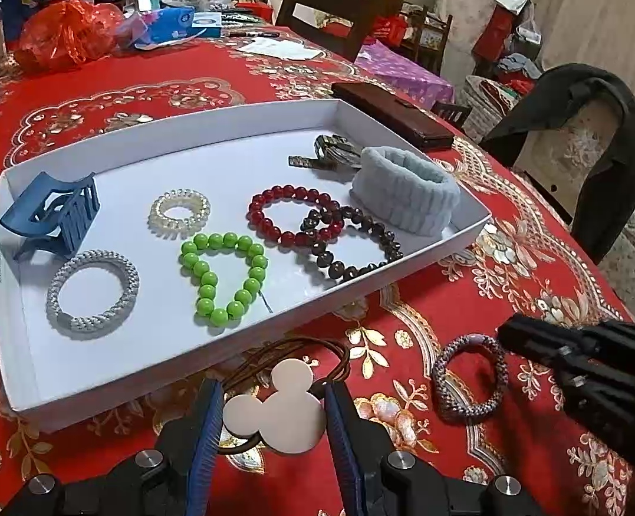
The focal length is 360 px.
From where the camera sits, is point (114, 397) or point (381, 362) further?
point (381, 362)

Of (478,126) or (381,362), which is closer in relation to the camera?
(381,362)

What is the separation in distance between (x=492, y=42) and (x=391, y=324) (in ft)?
11.948

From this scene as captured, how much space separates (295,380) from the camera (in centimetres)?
12.4

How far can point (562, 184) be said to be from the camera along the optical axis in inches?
43.45

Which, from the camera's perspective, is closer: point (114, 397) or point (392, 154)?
point (114, 397)

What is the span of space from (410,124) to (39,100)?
49.3 cm

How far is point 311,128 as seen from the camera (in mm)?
375

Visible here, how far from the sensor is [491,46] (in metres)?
2.715

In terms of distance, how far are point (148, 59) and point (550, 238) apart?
25.22 inches

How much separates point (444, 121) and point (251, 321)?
0.464 metres

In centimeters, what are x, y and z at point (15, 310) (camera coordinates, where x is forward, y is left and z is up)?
(15.1, 16.9, -2.4)

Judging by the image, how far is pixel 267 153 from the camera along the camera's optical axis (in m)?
0.320

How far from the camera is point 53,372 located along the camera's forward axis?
5.64 inches

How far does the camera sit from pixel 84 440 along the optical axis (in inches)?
5.03

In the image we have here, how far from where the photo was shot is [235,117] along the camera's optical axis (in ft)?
1.040

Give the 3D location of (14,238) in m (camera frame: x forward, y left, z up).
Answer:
(0.189, 0.208, 0.022)
